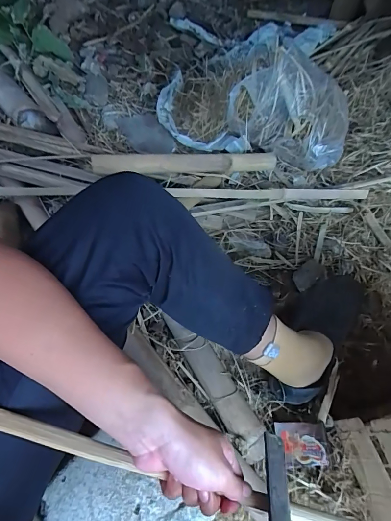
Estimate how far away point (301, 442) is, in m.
0.537
